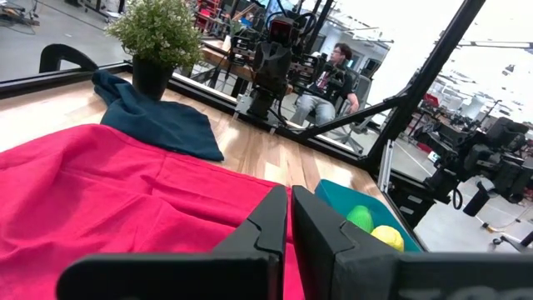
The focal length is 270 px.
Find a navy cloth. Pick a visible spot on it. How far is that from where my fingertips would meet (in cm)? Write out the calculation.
Where the fingertips would meet: pixel (293, 199), depth ≈ 11.0 cm
Navy cloth: pixel (163, 123), depth ≈ 49.5 cm
Ahead = object depth - fingertip depth = 49.5 - 11.0 = 38.5 cm
Right of the fingertips ≈ -20.2 cm
Down from the fingertips ≈ -7.2 cm
Straight-line distance = sqrt(ahead^2 + right^2 + down^2) = sqrt(38.5^2 + (-20.2)^2 + (-7.2)^2) = 44.1 cm
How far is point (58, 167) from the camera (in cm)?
28.8
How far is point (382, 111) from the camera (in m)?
0.726
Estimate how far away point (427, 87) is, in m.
0.694
